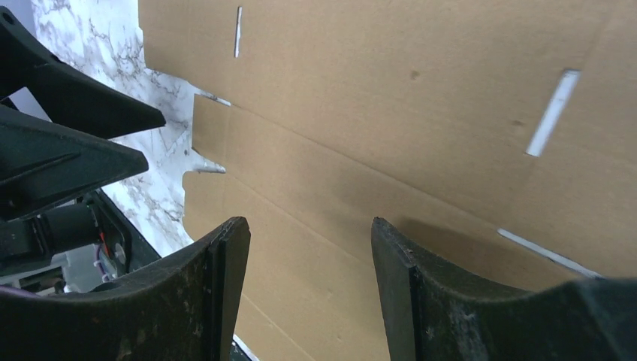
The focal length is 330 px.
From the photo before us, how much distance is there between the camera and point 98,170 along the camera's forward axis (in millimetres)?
196

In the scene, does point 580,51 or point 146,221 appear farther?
point 146,221

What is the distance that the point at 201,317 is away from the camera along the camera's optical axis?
0.296 feet

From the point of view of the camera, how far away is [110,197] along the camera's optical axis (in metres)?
0.44

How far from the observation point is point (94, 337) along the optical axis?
52mm

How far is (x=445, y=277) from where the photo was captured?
3.06 inches

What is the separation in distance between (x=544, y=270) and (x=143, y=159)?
219 millimetres

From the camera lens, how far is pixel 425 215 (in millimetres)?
148

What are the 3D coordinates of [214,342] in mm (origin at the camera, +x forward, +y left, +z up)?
(100, 33, -50)

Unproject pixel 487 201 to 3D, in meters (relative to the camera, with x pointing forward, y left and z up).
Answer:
(0.130, -0.067, -0.008)

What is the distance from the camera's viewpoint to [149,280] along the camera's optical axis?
0.253 ft

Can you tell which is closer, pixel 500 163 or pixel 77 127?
pixel 500 163

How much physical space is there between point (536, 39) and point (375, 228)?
8.8cm

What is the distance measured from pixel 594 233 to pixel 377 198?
0.08 metres

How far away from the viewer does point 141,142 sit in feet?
1.09

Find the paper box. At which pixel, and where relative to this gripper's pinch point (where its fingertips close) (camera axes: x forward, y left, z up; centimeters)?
[390, 90], offset (-0.3, -3.7, 6.0)

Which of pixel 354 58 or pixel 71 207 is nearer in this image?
pixel 354 58

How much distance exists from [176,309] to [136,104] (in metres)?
0.22
